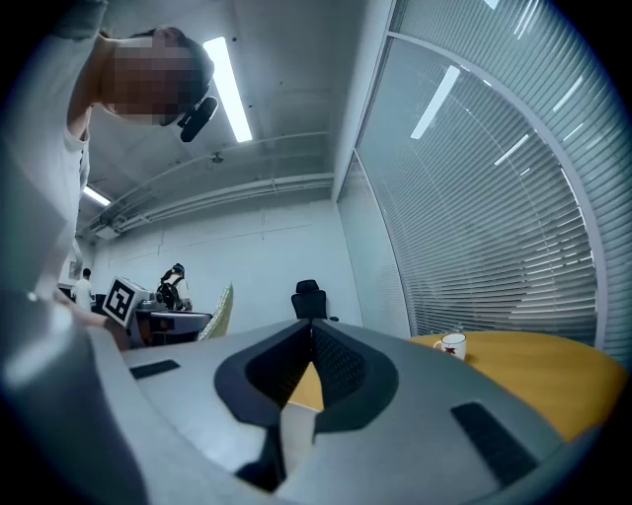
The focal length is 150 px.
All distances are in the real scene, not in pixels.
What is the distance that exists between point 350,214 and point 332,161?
1061 mm

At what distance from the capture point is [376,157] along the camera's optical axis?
3.683ft

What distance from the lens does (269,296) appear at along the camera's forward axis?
234.2cm

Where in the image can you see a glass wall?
[494,227]

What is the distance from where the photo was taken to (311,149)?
99.97 inches

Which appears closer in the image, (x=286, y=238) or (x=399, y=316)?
(x=399, y=316)

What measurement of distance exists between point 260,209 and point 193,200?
1.303 metres

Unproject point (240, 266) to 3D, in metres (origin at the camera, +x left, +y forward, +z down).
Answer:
(1.334, 2.478, 0.347)

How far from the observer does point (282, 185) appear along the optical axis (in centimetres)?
245.6

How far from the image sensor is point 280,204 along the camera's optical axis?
2856mm

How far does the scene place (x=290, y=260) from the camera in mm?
2520

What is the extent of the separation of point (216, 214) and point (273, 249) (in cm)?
153.2

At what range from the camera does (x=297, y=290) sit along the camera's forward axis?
229.8cm

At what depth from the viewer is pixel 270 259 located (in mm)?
2524

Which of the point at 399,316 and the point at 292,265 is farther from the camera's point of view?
the point at 292,265

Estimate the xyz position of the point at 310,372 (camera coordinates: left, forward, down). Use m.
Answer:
(0.018, 0.517, 0.529)

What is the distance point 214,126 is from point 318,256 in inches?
121.00

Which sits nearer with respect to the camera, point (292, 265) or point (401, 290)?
point (401, 290)
